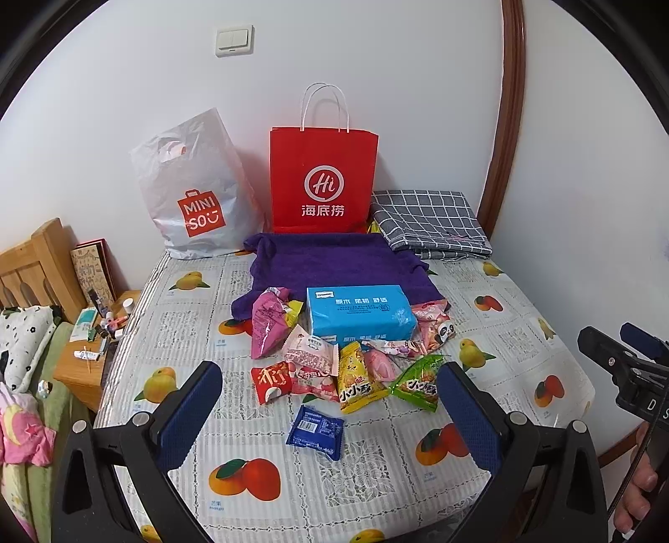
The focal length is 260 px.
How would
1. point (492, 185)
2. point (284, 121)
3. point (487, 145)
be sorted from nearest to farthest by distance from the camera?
point (284, 121), point (487, 145), point (492, 185)

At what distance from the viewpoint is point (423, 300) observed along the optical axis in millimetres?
460

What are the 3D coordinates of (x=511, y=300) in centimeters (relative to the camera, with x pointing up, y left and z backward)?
(-2.4, -43.6, -50.5)

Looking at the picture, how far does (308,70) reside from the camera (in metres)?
0.44

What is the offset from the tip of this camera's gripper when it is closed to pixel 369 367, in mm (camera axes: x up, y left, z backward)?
(-72, -55, -211)

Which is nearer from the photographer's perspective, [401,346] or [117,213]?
[401,346]

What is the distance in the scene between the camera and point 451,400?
0.09 metres

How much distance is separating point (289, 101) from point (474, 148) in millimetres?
570

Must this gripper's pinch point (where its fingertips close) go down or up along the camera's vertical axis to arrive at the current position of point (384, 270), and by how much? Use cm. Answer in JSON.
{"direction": "up", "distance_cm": 7.8}

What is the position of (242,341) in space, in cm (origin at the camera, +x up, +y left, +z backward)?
(-7.9, 13.4, -37.4)

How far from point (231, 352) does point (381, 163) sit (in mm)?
593

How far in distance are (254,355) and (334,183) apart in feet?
1.27

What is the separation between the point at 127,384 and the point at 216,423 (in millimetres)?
165

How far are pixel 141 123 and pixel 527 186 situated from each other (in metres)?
1.10

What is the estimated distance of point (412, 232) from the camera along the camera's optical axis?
578mm

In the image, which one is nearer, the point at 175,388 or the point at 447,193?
the point at 175,388

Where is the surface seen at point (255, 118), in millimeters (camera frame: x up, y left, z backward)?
(411, 177, -497)

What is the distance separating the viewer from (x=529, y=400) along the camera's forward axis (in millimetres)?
302

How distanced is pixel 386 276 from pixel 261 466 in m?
0.42

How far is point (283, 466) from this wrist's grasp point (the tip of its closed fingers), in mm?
205

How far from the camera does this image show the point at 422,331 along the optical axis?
400 mm

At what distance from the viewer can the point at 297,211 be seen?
0.56 meters

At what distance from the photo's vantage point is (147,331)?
36.4 cm

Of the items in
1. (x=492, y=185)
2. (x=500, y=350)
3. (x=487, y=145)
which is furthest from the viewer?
(x=492, y=185)

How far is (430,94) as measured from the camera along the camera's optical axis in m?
0.51

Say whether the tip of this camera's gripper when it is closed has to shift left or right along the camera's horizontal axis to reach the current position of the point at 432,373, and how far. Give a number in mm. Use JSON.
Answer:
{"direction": "right", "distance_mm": 133}

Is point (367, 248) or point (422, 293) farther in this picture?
point (367, 248)
